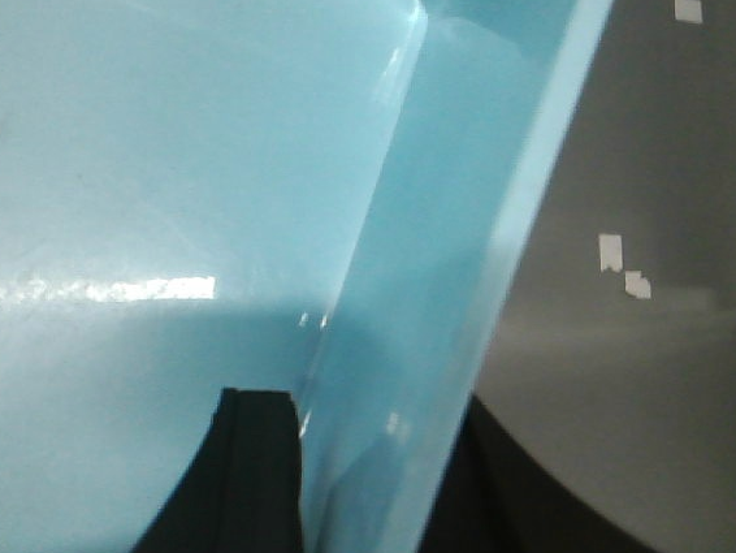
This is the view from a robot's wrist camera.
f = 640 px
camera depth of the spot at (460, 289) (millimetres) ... 101
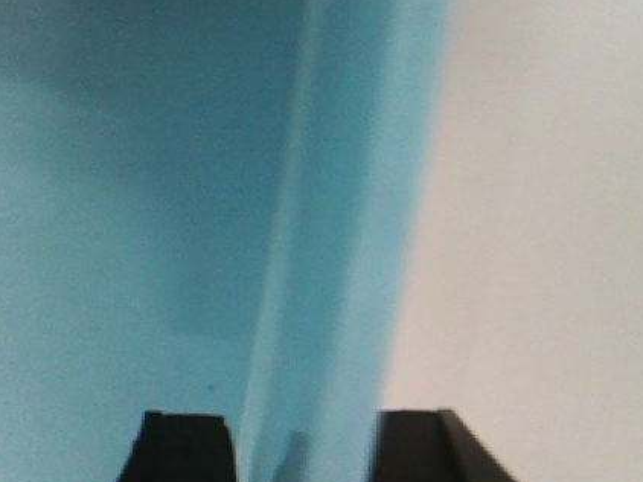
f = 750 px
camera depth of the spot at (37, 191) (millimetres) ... 163
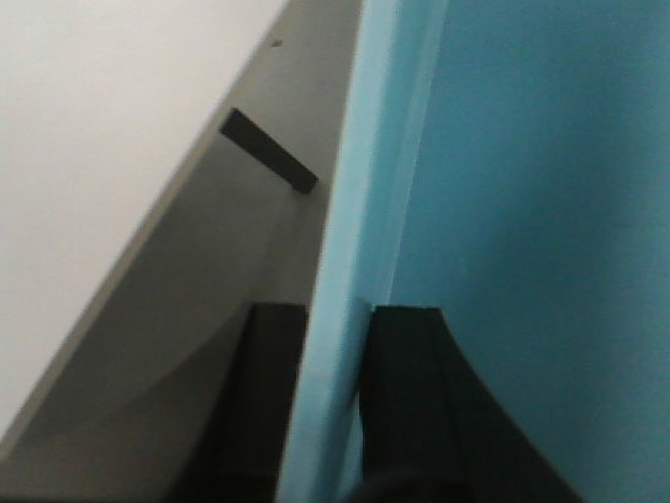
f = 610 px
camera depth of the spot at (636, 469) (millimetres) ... 189
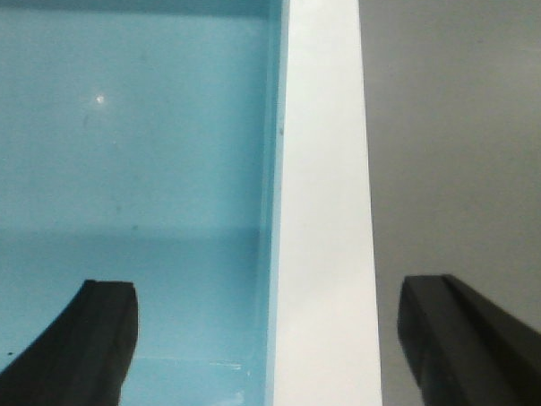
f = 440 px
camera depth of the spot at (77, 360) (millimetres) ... 84
